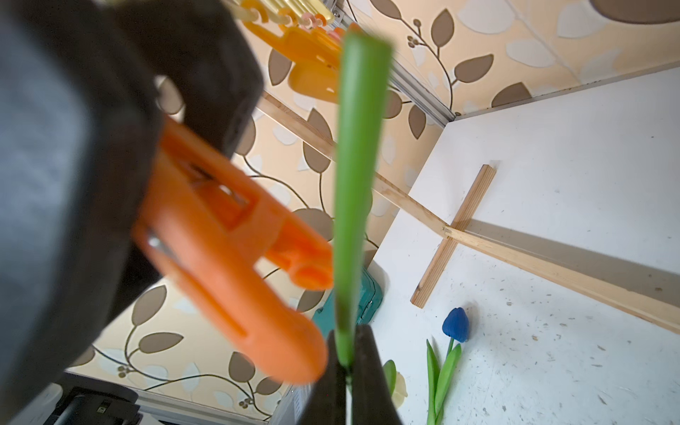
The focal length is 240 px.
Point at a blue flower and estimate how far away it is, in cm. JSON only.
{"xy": [457, 323], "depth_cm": 32.8}
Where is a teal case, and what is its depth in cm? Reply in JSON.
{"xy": [369, 293], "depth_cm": 53.1}
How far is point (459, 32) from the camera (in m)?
0.417
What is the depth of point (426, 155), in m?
0.708
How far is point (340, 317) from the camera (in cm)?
6.7
